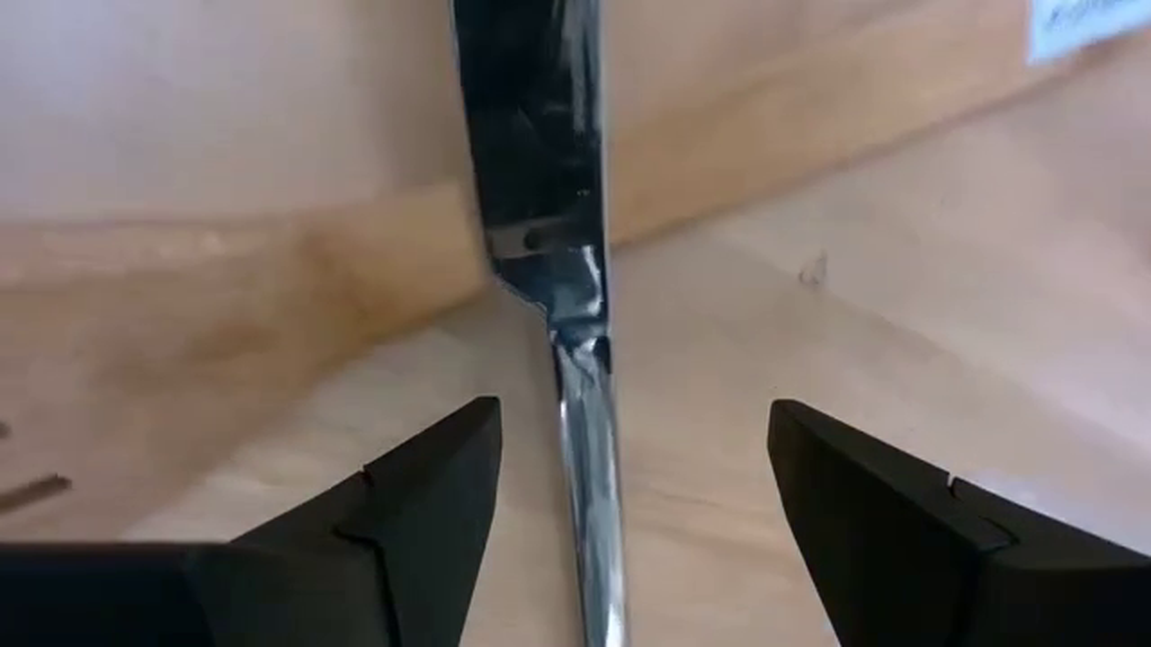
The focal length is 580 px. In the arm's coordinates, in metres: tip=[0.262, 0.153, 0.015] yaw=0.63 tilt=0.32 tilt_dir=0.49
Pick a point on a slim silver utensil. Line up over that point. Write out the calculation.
Slim silver utensil: at (579, 380)
Spot straight below the gripper: (604, 390)
Offset right in the picture ~ -0.005 m
Offset up in the picture ~ 0.003 m
Picture right, in the arm's axes = (cos(yaw), sin(yaw)) = (cos(0.63), sin(0.63)) = (0.808, 0.589)
Picture up, in the arm's axes = (-sin(yaw), cos(yaw)) = (-0.589, 0.808)
Move = offset right * picture right + offset up * picture up = -0.005 * (0.808, 0.589) + 0.003 * (-0.589, 0.808) = (-0.006, -0.001) m
Goal = tip + move = (0.262, 0.153) + (-0.006, -0.001) = (0.256, 0.152) m
Distance to move = sqrt((-0.006)**2 + (-0.001)**2) = 0.006 m
Lined up to begin with (within 0.02 m)? 0.006 < 0.02, so yes
